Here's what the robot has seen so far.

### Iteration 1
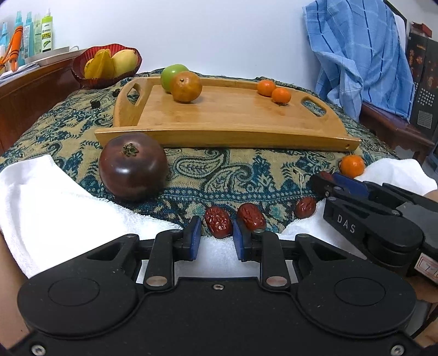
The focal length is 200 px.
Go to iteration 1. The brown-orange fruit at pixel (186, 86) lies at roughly 0.30 m from the camera.
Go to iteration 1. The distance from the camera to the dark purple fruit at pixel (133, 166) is 0.16 m.

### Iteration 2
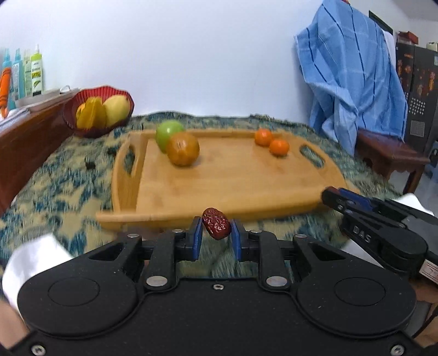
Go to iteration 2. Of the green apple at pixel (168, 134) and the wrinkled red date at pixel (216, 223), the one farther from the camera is the green apple.
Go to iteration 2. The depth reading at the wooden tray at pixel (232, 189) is 0.29 m.
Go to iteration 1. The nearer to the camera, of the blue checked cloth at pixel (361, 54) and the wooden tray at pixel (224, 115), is the wooden tray.
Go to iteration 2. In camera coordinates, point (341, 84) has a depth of 0.64 m.
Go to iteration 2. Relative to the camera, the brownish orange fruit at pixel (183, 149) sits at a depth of 0.31 m.
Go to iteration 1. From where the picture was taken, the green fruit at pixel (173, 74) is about 0.33 m away.
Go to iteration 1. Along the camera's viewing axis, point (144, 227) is 0.14 m out.
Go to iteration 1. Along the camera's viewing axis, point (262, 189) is 0.21 m out.
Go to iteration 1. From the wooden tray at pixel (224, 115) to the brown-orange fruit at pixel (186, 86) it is 0.08 m.
